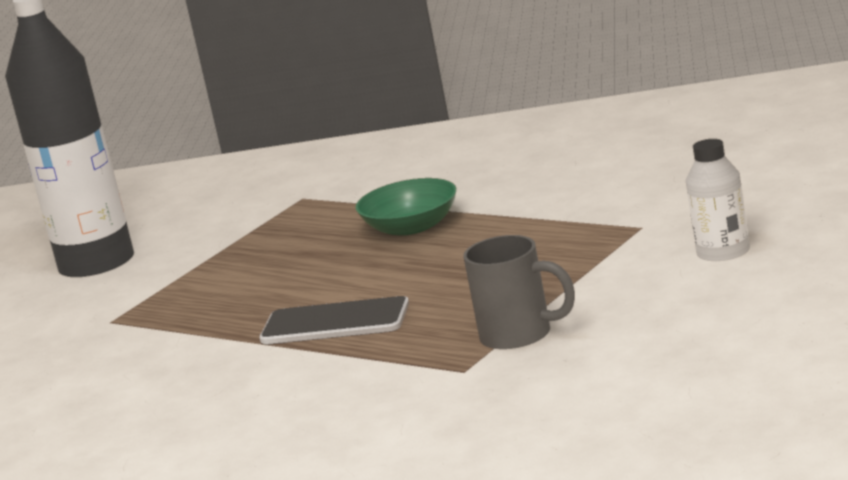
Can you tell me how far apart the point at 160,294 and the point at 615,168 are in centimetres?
52.1

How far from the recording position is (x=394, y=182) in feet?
7.78

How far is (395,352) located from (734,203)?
0.36 metres

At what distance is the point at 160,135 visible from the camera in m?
5.16

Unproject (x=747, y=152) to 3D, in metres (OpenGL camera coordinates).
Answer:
(0.355, 0.096, -2.353)

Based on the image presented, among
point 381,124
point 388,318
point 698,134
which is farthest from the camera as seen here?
point 381,124

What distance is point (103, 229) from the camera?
2.37 m

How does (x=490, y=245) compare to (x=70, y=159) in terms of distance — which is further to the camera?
(x=70, y=159)

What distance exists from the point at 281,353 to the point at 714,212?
442 mm

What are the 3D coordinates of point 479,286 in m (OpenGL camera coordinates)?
(0.051, -0.043, -1.986)

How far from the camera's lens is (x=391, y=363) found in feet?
6.63

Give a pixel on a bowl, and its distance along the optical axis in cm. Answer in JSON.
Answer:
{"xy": [407, 205], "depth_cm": 236.6}

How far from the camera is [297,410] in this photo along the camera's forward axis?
6.447 feet

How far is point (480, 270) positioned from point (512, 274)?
0.098 ft

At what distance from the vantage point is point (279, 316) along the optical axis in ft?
7.06

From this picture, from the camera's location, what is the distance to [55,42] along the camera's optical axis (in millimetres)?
2303

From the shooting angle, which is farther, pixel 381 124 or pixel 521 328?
pixel 381 124

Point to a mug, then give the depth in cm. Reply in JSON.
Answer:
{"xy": [512, 291], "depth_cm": 197.8}

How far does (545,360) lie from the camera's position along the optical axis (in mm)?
1965
